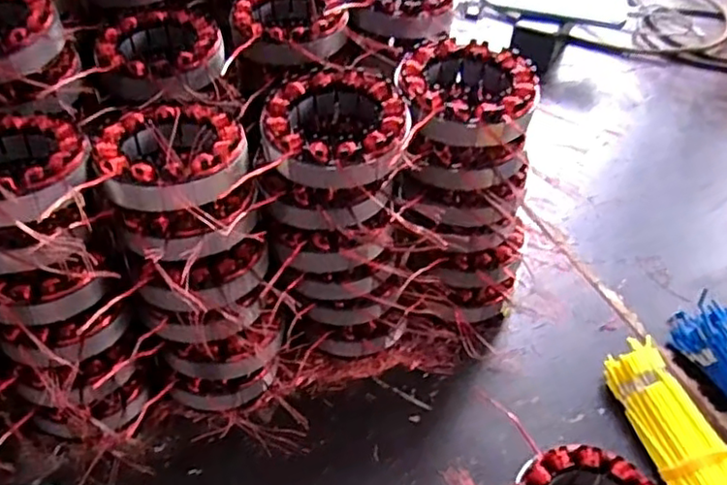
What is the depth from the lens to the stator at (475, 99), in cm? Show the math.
Opposite edges: (393, 81), (539, 81)
Actual span across the view ~ 9.3 cm
Span in pixels = 539 - 393 = 146 px
Focal length ~ 650 px
Depth = focal length * actual span / span in pixels = 650 * 9.3 / 146 = 41.4 cm
